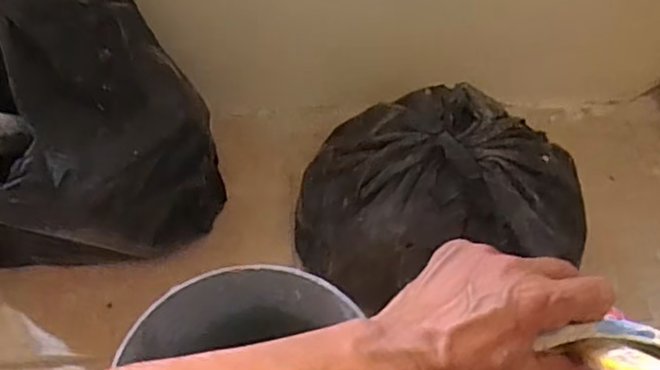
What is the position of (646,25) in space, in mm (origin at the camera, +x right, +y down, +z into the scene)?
(347, -175, 720)

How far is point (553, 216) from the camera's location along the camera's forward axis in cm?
55.6

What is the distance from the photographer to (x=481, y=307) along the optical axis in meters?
0.327

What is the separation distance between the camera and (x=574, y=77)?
2.580 ft

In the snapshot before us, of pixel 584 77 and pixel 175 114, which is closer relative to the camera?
pixel 175 114

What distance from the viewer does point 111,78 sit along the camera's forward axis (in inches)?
20.07

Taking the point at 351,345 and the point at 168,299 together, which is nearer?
the point at 351,345

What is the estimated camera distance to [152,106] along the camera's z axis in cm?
53.9

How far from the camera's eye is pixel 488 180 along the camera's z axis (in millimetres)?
534

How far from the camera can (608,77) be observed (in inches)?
29.99

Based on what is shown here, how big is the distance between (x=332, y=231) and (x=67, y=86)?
10.46 inches

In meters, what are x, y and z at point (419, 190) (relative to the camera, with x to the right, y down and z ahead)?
(0.074, 0.005, 0.548)

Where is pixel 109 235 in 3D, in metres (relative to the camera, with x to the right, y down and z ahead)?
(-0.180, 0.041, 0.538)

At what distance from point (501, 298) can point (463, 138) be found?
230 millimetres

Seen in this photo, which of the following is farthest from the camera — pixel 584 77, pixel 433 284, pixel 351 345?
pixel 584 77

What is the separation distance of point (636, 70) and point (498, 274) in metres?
0.512

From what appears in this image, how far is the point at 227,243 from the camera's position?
66.0 centimetres

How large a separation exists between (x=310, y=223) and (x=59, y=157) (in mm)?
256

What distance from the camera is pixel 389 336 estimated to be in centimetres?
33.0

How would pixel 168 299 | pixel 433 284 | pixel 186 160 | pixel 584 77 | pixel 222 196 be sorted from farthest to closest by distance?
1. pixel 584 77
2. pixel 222 196
3. pixel 186 160
4. pixel 168 299
5. pixel 433 284

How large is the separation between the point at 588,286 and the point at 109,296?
0.453 m

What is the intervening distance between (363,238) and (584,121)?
0.339 meters

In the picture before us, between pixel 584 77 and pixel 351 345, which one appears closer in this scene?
pixel 351 345
